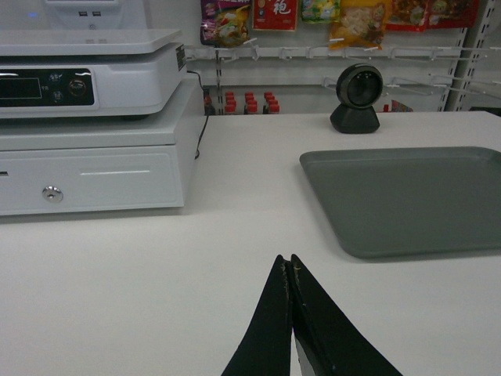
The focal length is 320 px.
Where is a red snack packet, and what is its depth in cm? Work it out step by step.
Location: (273, 13)
Edges: (254, 14), (296, 15)
Span in pixels = sqrt((296 - 254)^2 + (15 - 14)^2) = 42 px
True span: about 14.4 cm
Depth = focal length * true span / span in pixels = 320 * 14.4 / 42 = 109.7 cm
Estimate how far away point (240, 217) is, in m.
0.399
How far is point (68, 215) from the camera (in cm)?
40.2
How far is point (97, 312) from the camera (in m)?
0.271
